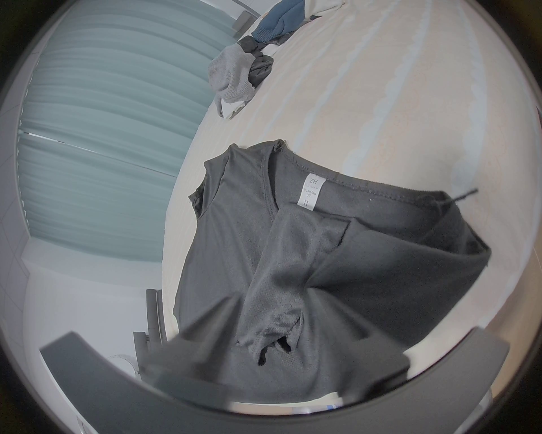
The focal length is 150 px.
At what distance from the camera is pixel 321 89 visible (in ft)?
0.461

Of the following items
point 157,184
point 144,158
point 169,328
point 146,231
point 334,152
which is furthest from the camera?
point 146,231

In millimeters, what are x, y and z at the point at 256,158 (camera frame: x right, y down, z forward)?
(-18, -73, 175)

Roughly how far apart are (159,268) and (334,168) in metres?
2.932

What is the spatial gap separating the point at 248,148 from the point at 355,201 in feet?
0.558

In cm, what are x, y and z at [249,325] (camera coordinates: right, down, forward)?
(-2.0, 10.6, 12.2)

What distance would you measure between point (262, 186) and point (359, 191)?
10.7cm

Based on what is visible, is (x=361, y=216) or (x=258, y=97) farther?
(x=258, y=97)

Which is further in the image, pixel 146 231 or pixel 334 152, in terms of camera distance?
pixel 146 231

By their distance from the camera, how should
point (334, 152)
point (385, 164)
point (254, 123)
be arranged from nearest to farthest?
point (385, 164) → point (334, 152) → point (254, 123)

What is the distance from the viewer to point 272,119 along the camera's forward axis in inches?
7.89

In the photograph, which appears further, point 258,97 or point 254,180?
point 258,97

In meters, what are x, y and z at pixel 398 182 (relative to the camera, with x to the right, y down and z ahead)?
(0.086, -0.023, 0.077)

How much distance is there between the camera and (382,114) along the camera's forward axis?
0.087 metres

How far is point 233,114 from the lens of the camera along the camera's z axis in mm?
336

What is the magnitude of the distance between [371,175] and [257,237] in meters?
0.126

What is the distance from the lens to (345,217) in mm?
100

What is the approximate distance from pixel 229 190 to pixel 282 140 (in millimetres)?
115

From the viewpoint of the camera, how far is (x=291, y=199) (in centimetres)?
14.3

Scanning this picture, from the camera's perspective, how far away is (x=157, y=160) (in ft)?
4.033

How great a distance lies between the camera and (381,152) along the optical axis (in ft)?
0.285

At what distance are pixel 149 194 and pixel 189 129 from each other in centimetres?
88.7

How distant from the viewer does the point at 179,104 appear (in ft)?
3.305
